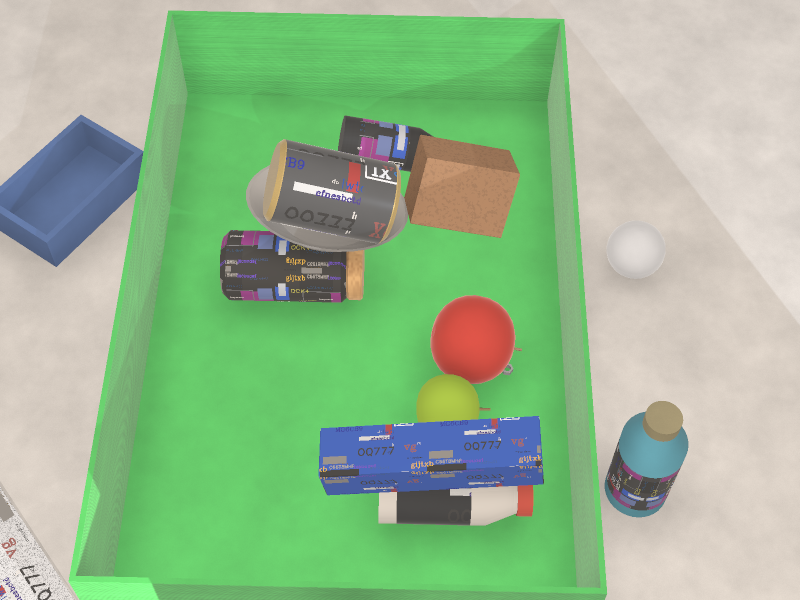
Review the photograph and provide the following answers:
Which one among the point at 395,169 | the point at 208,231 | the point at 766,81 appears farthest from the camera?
the point at 766,81

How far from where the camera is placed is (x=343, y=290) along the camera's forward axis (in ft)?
3.781

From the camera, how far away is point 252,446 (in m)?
1.106

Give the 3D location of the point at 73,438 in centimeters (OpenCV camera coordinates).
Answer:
(-29.5, 12.5, 111.2)

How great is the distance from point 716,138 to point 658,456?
45.9 cm

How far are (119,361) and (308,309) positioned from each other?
8.33 inches

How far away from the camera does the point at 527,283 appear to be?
1206 millimetres

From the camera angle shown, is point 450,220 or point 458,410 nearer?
point 458,410

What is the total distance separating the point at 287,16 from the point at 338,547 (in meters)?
0.535

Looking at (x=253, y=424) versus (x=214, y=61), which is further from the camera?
(x=214, y=61)

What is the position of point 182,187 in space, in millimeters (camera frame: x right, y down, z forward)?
(-224, -116, 1268)

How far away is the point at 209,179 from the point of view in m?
1.274

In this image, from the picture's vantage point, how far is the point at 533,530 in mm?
1065

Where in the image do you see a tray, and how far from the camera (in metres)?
[68,189], 1.265 metres

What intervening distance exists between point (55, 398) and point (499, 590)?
466 mm

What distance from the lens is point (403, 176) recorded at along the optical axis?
127.8cm

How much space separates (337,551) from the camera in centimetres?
105.3

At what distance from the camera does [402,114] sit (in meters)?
1.325

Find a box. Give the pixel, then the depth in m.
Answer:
(461, 186), 1.124 m
